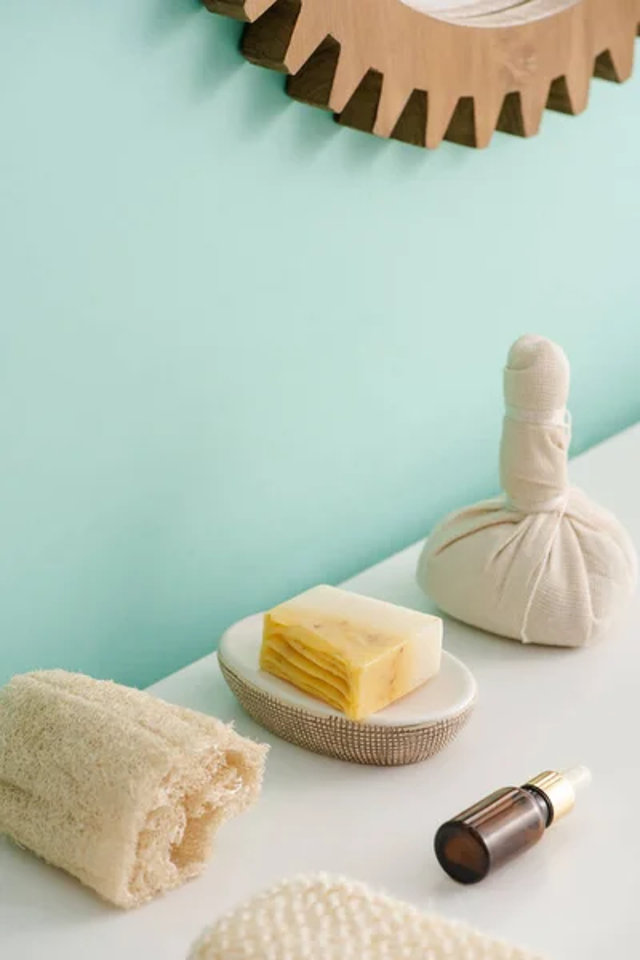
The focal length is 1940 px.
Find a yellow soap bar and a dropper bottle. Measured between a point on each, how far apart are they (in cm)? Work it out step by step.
Yellow soap bar: at (351, 648), depth ≈ 93.4 cm
Dropper bottle: at (506, 824), depth ≈ 87.3 cm
Offset in the image plane ≈ 10.1 cm
Depth offset = 93.4 - 87.3 = 6.1 cm
Straight-line distance = √(offset in the image plane² + depth offset²) = √(10.1² + 6.1²) = 11.8 cm
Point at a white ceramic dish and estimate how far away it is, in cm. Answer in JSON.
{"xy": [330, 727], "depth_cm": 94.0}
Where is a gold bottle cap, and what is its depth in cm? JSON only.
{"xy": [560, 788], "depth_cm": 90.3}
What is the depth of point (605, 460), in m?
1.364
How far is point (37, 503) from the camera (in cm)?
99.0
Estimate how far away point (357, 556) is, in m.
1.232
